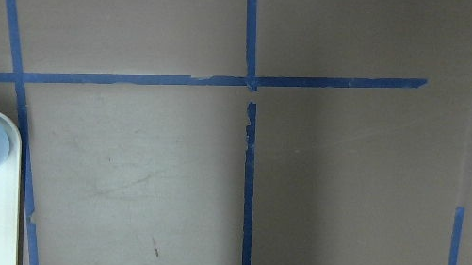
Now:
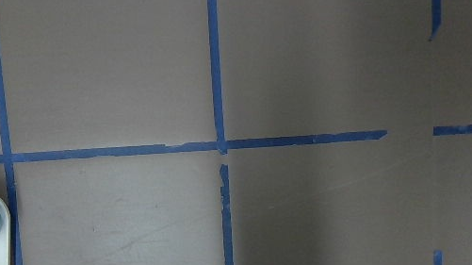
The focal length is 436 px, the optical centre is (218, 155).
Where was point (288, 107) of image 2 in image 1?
[327, 45]
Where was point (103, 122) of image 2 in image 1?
[125, 45]
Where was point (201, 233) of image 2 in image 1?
[221, 172]
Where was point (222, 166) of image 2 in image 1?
[250, 104]
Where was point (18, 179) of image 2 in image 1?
[30, 101]
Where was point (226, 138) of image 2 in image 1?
[257, 74]
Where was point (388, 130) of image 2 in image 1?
[428, 79]
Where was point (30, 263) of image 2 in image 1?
[41, 190]
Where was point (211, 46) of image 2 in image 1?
out of view
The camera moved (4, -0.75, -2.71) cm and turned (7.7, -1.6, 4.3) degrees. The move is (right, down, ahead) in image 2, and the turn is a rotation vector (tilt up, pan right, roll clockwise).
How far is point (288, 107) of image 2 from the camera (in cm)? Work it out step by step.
Same point in image 1: (327, 45)
Lens distortion: small
With the camera's turn undone = (327, 45) rotated by (-7.7, 1.6, -4.3) degrees = (331, 97)
Shift in x = 331 - 288 = 43 px
Pixels from centre = 331 - 218 = 113 px
Depth = (focal length × move right - pixels from centre × move ahead) / shift = (436 × 4 - 113 × (-2.71)) / 43 = (1744 - (-306.23)) / 43 = 2050.23 / 43 = 47.7 cm
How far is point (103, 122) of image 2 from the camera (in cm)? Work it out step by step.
Same point in image 1: (125, 45)
Lens distortion: small
With the camera's turn undone = (125, 45) rotated by (-7.7, 1.6, -4.3) degrees = (134, 113)
Shift in x = 134 - 103 = 31 px
Pixels from centre = 134 - 218 = -84 px
Depth = (focal length × move right - pixels from centre × move ahead) / shift = (436 × 4 - (-84) × (-2.71)) / 31 = (1744 - 227.64) / 31 = 1516.36 / 31 = 48.9 cm
